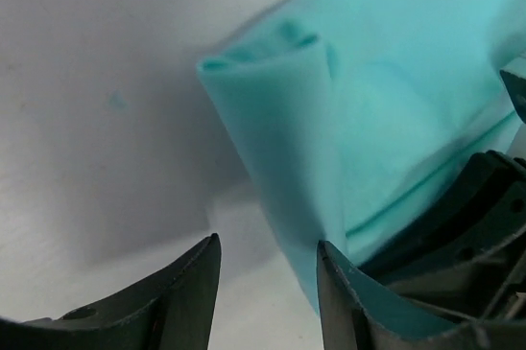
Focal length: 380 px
* **the fabric seen at (357, 97) ahead of fingertips along the gripper's axis:** 5.4 cm
* **the fabric seen at (357, 97) offset left or right of the gripper:** right by 3.7 cm
